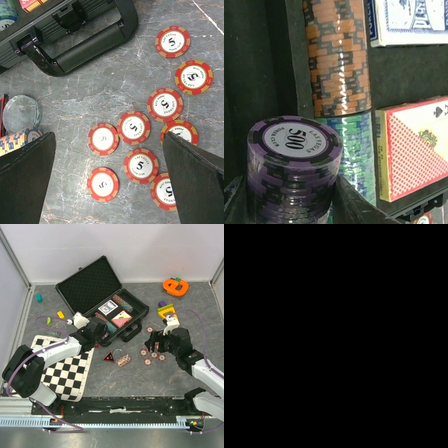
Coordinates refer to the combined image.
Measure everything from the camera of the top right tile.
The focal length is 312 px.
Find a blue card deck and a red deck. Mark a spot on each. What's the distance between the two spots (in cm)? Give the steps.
Blue card deck: pixel (410, 6), depth ≈ 21.0 cm
Red deck: pixel (417, 146), depth ≈ 22.7 cm
Gap across the image ≈ 9.6 cm
Depth gap = 22.7 − 21.0 = 1.7 cm
Total distance = √(gap across the image² + depth gap²) = √(9.6² + 1.7²) = 9.7 cm
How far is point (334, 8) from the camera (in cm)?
16.4
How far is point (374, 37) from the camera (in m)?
0.199
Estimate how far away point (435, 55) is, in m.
0.243
